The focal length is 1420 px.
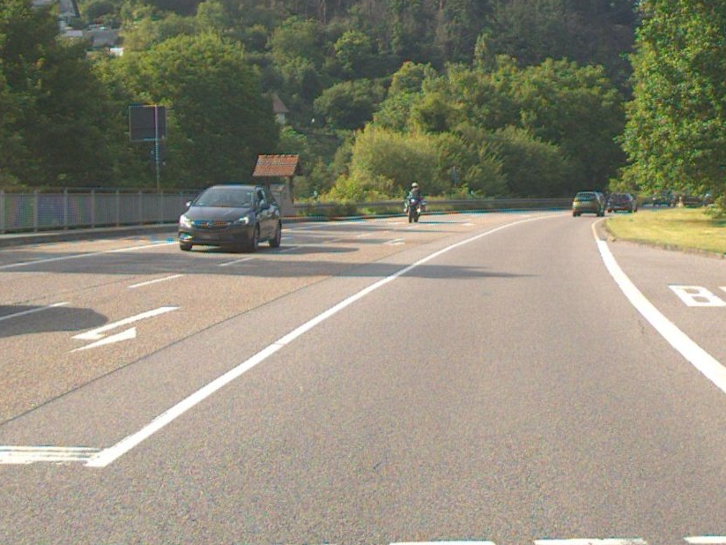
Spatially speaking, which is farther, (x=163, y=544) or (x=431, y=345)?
(x=431, y=345)

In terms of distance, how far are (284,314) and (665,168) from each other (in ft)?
147

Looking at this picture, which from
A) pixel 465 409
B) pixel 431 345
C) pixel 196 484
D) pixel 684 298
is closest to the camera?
pixel 196 484

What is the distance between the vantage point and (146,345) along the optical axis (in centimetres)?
1414

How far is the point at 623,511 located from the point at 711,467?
49.3 inches

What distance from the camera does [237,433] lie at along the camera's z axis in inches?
356

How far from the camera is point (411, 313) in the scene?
1808cm

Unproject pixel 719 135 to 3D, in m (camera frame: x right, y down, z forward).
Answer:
(15.32, -5.58, 60.09)

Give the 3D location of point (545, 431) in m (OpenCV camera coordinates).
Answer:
(1.19, 0.99, 9.29)

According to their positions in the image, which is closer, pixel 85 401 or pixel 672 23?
pixel 85 401

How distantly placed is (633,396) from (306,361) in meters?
3.37

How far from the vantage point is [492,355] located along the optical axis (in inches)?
527

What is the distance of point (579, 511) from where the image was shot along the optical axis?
22.8 ft

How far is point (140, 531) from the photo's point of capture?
6.55 meters

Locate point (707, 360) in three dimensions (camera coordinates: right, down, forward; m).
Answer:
(3.20, 0.78, 13.06)

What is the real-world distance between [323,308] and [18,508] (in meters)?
11.5

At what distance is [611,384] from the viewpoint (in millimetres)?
11434

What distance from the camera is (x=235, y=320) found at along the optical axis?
666 inches

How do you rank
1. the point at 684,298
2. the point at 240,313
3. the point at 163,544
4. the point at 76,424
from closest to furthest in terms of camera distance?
the point at 163,544, the point at 76,424, the point at 240,313, the point at 684,298

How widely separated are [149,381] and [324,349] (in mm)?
2625

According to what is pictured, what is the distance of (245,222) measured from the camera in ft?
110

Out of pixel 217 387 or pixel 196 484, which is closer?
pixel 196 484

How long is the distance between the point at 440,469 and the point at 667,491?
1271mm
